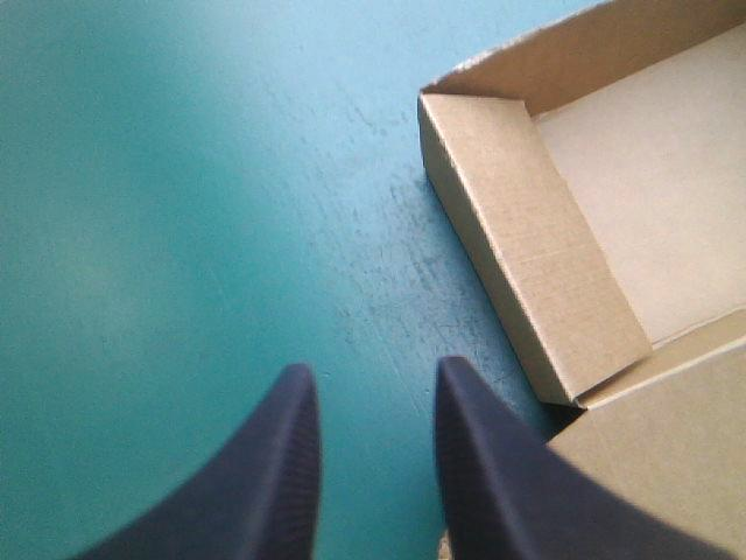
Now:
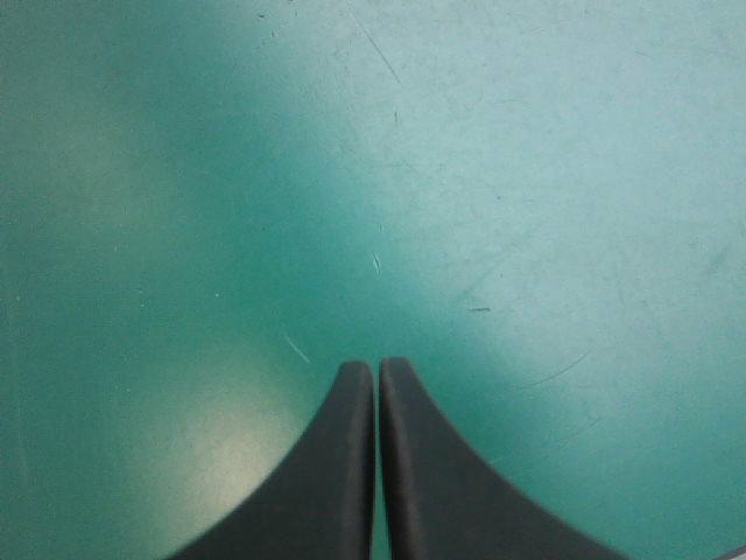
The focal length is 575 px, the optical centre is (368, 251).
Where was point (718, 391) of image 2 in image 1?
out of view
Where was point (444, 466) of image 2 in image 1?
on the gripper
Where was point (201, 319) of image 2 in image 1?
out of view
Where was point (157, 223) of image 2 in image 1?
out of view
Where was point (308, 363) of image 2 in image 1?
out of view
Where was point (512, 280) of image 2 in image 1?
out of view
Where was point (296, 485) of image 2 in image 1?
on the gripper
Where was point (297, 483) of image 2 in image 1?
on the gripper
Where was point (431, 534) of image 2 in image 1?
on the gripper
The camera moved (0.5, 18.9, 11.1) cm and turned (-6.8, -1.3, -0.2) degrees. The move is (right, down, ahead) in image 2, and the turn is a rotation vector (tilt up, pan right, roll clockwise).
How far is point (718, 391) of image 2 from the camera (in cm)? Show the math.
Same point in image 1: out of view, so can't triangulate
Estimated depth ≈ 24.0 cm
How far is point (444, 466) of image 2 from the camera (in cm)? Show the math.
Same point in image 1: it moves with the camera, so can't triangulate
Estimated depth ≈ 7.8 cm
